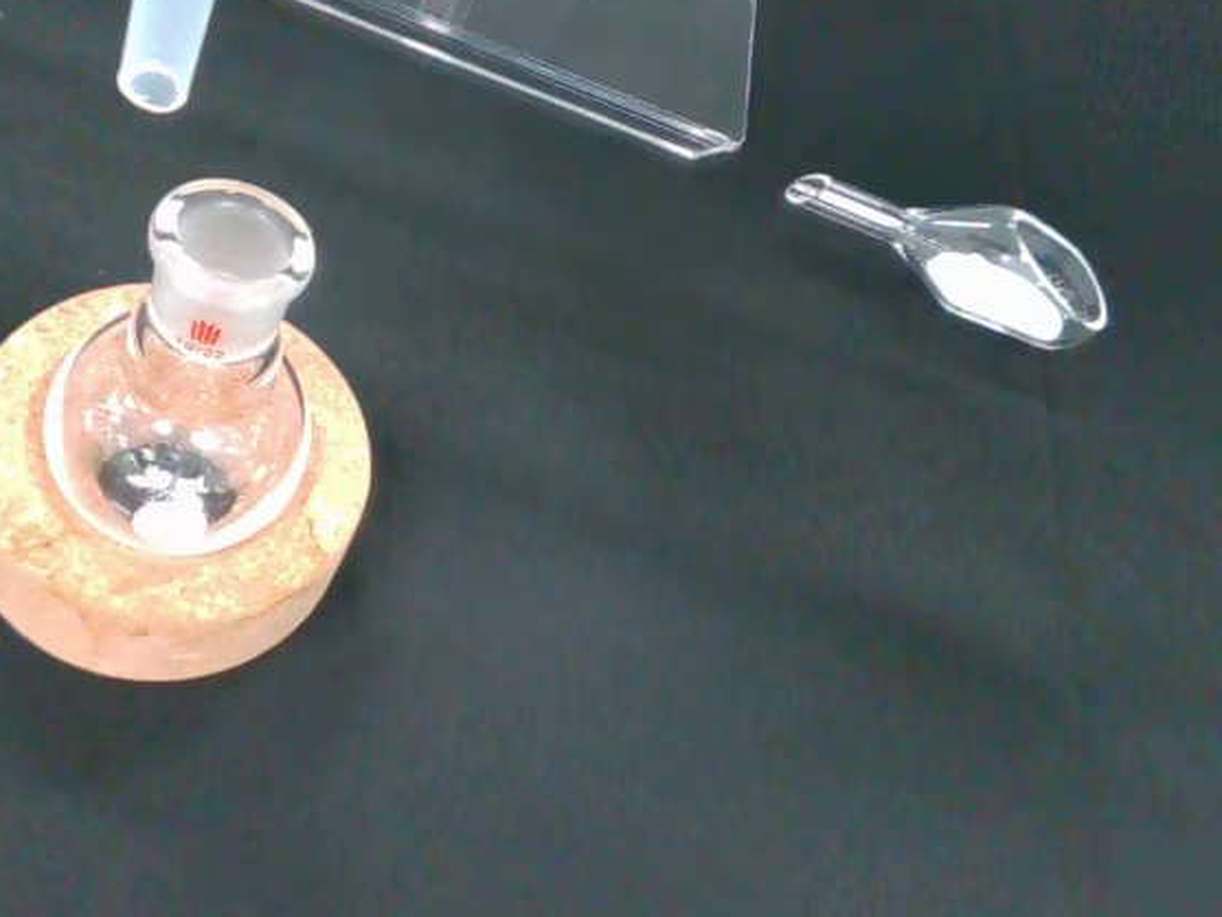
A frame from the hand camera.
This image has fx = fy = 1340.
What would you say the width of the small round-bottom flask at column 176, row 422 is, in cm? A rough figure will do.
I'd estimate 4 cm.
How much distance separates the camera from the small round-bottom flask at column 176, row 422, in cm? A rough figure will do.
Its depth is about 25 cm.
